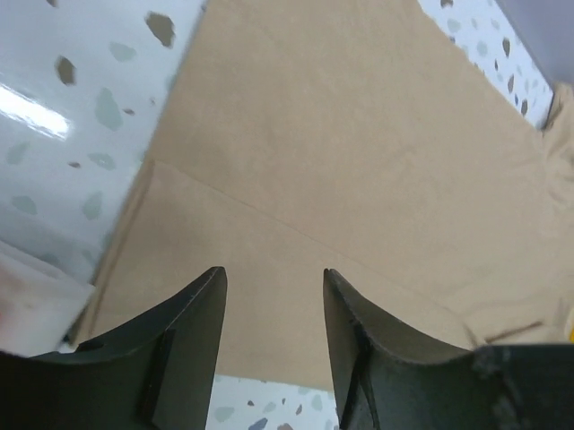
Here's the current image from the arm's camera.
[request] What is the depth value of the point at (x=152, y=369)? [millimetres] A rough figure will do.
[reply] 69 mm.
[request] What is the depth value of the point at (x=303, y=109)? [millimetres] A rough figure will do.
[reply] 258 mm.
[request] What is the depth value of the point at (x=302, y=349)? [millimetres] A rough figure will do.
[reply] 280 mm.
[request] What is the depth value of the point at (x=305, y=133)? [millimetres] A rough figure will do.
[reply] 261 mm.
